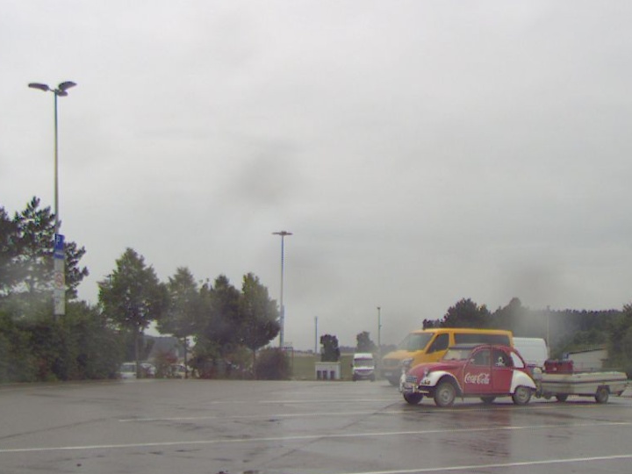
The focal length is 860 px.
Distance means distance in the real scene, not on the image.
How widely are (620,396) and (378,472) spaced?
15282 mm

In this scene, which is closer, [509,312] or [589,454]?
[589,454]

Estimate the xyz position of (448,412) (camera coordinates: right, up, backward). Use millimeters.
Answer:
(3200, -4076, -20713)

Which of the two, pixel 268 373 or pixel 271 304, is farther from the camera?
pixel 268 373

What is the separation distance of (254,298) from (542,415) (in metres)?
32.1

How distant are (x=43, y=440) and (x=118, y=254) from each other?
26.3 meters

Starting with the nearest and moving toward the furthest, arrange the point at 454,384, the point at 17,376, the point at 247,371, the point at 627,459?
the point at 627,459, the point at 454,384, the point at 17,376, the point at 247,371

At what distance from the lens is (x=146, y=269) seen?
37320mm

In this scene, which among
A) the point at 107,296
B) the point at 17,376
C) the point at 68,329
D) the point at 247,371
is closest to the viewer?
the point at 17,376

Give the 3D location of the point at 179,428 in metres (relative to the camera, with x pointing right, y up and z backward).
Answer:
(-2.08, -2.81, -12.85)

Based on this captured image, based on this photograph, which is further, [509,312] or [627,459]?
[509,312]

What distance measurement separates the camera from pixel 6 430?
493 inches

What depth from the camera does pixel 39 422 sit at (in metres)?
13.6

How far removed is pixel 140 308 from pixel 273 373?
2253 cm

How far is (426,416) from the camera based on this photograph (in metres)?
20.5

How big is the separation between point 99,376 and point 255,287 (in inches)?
897

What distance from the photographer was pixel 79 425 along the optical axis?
528 inches

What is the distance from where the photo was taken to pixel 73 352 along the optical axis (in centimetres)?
3084

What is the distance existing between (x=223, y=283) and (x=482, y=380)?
2920 centimetres

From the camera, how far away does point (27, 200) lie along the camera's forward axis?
60.3m

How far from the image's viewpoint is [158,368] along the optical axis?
3936 cm

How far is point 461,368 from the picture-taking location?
21185 mm

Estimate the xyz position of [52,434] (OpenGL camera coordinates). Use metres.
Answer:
(-3.86, -2.78, -12.25)
